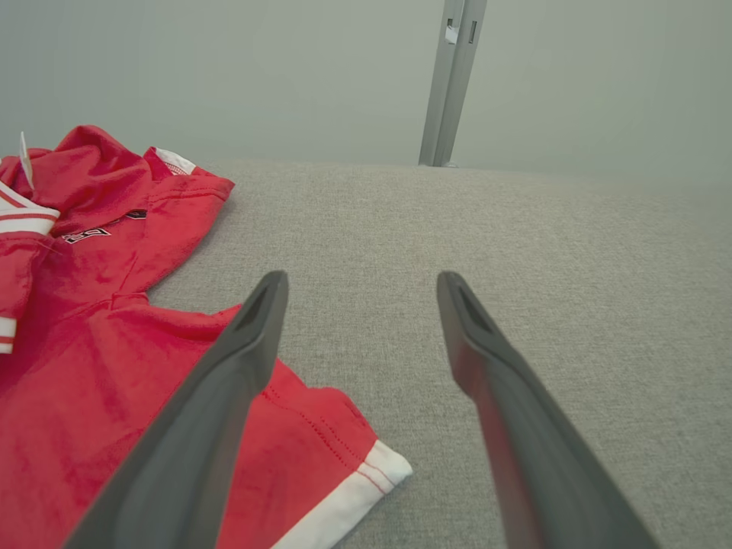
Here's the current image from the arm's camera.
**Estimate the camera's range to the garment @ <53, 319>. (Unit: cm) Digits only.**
20.5

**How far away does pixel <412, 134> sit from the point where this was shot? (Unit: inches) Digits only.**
29.1

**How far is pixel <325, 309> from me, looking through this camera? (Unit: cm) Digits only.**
24.2

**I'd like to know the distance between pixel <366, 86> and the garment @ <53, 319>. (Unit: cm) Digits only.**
62.7

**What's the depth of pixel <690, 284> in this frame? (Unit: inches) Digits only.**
11.6

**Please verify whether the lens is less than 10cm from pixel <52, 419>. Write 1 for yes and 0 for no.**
0

